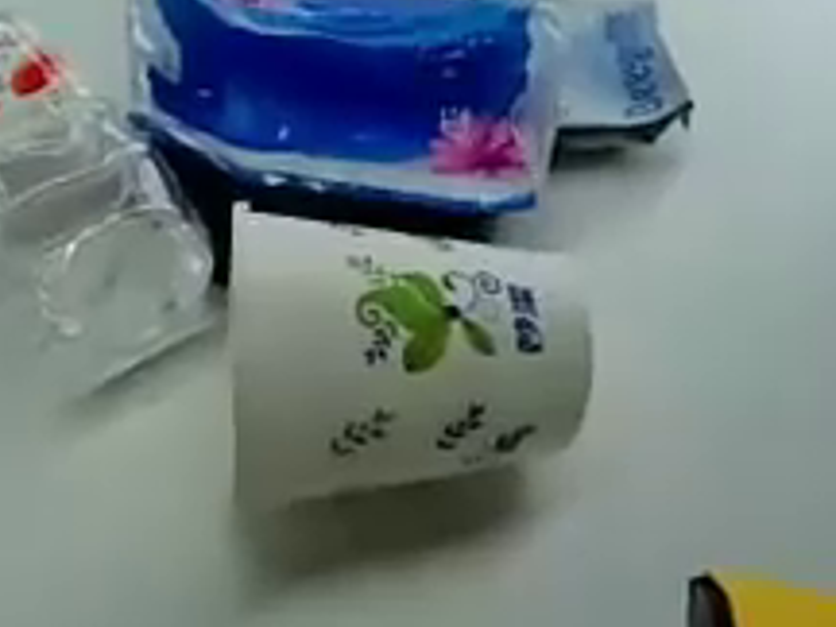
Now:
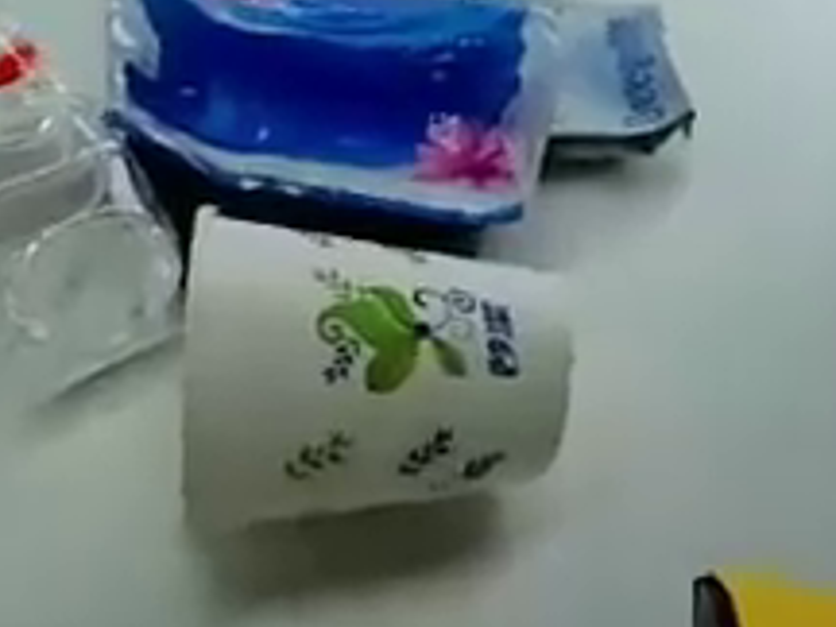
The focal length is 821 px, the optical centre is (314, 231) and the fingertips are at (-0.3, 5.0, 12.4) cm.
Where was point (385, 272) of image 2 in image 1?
[415, 259]
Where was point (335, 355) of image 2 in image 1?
[373, 338]
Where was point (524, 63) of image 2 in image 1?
[530, 59]
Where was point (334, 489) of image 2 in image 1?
[374, 465]
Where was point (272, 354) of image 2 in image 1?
[316, 338]
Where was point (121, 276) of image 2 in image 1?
[151, 272]
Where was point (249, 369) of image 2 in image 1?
[294, 353]
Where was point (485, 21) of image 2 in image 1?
[492, 19]
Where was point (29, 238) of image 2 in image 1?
[64, 238]
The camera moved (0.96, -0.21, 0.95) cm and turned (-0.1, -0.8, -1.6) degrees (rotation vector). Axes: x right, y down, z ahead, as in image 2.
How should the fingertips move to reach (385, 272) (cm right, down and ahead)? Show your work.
Same point in image 1: (415, 259)
Lens distortion: small
Corrected for the turn = (415, 259) rotated by (0.1, 0.8, 1.6) degrees = (426, 261)
Parallax in x = 426 - 385 = 41 px
Pixels from centre = 426 - 314 = 112 px
Depth = (focal length × move right - pixels from centre × move ahead) / parallax = (821 × 0.96 - 112 × 0.95) / 41 = (788.16 - 106.4) / 41 = 681.76 / 41 = 16.6 cm
Right of the camera = (x - centre x) × depth / focal length = (385 - 314) × 16.6 / 821 = 1.4 cm
Down from the camera = (y - centre y) × depth / focal length = (272 - 231) × 16.6 / 821 = 0.8 cm
Offset = (right, down, depth) - fingertips = (1.4, 0.8, 16.6) - (-0.3, 5.0, 12.4) = (1.7, -4.2, 4.2) cm
Between the fingers? no
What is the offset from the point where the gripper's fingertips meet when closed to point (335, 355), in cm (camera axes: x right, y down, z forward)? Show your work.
Same point in image 1: (373, 338)
Lens distortion: small
Corrected for the turn = (373, 338) rotated by (0.1, 0.8, 1.6) degrees = (382, 338)
Parallax in x = 382 - 335 = 47 px
Pixels from centre = 382 - 314 = 68 px
Depth = (focal length × move right - pixels from centre × move ahead) / parallax = (821 × 0.96 - 68 × 0.95) / 47 = (788.16 - 64.6) / 47 = 723.56 / 47 = 15.4 cm
Right of the camera = (x - centre x) × depth / focal length = (335 - 314) × 15.4 / 821 = 0.4 cm
Down from the camera = (y - centre y) × depth / focal length = (355 - 231) × 15.4 / 821 = 2.3 cm
Offset = (right, down, depth) - fingertips = (0.4, 2.3, 15.4) - (-0.3, 5.0, 12.4) = (0.7, -2.7, 3.0) cm
Between the fingers? no
